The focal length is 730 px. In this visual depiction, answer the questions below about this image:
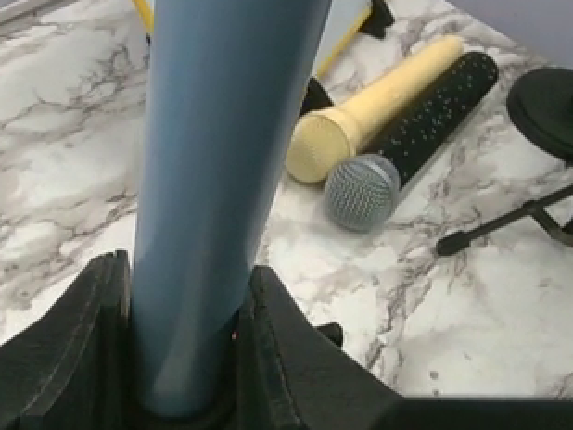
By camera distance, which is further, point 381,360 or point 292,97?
point 381,360

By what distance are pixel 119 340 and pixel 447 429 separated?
91 millimetres

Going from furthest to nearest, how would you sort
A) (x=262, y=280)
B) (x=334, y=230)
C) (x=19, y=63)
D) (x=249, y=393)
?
1. (x=19, y=63)
2. (x=334, y=230)
3. (x=262, y=280)
4. (x=249, y=393)

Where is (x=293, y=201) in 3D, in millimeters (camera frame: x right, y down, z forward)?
(4, -10, 528)

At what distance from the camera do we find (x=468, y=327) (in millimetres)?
490

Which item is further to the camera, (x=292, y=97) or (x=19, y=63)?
(x=19, y=63)

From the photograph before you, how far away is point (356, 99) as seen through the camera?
552mm

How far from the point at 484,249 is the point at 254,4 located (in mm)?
487

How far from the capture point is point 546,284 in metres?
0.527

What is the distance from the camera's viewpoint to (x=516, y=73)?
2.252ft

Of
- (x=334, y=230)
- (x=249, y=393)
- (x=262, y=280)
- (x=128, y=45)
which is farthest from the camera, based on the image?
(x=128, y=45)

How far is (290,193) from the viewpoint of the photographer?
0.531 meters

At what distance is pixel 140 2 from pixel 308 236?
0.194 metres

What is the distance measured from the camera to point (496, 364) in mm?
475

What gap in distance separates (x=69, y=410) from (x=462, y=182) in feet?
1.713

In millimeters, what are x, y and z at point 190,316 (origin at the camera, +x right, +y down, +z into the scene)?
(-15, 16, 112)

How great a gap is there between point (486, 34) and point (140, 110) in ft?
1.187

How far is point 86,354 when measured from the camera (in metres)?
0.093

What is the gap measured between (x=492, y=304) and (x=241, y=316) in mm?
415

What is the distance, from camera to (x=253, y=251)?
0.359 ft

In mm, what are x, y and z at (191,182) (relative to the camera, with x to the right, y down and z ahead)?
(-12, -4, 92)

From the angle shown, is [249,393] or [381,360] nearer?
[249,393]

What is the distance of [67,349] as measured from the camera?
94mm
